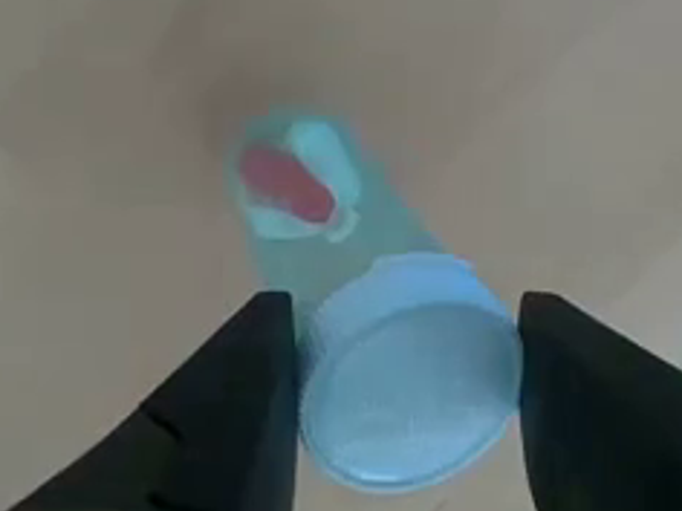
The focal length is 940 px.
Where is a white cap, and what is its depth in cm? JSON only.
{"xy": [408, 336], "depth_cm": 9.8}
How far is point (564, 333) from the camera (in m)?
0.091
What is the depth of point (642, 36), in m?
0.175
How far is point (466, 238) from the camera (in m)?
0.178
